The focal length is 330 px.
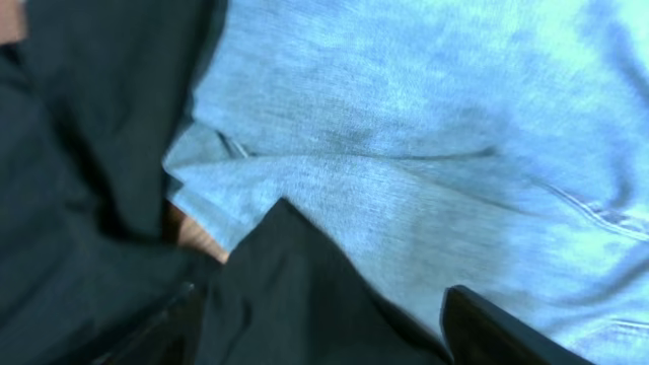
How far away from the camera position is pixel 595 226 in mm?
194

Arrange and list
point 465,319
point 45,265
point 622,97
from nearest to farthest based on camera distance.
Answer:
point 465,319 → point 622,97 → point 45,265

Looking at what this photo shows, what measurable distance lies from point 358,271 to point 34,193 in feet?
0.73

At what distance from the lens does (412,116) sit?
21.5 cm

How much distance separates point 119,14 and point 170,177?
117 mm

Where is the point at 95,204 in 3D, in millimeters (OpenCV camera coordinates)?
(-150, 15, 217)

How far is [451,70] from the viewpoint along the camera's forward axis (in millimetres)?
209

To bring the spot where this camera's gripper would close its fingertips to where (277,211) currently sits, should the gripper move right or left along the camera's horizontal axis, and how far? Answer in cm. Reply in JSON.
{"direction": "left", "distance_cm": 3.0}

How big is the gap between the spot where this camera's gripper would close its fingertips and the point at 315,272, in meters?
0.11

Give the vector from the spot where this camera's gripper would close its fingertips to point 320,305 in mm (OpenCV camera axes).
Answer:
(0, 41, 104)

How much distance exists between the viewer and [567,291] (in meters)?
0.20

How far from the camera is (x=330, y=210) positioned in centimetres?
21.4

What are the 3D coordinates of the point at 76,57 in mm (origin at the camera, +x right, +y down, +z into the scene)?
(-170, -86, 226)

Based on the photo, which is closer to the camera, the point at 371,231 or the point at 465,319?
the point at 465,319

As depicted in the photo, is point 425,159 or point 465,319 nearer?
point 465,319

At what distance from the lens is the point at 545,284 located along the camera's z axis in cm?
20.1

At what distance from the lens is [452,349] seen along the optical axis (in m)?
0.09

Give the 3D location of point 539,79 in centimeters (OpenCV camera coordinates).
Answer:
(13.5, -6.3, 20.1)

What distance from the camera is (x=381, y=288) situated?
0.668 ft

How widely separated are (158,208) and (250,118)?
0.09m

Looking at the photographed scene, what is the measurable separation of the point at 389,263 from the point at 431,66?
0.13 m

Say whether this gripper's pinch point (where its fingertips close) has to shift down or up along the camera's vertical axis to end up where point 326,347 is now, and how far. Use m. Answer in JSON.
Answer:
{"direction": "down", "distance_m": 0.064}

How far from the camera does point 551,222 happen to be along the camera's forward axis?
0.661 ft

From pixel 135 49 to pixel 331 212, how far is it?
0.571ft

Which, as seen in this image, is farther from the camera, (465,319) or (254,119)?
(254,119)

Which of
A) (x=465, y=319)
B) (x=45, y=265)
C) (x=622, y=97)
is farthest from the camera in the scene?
(x=45, y=265)

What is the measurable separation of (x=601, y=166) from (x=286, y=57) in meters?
0.21
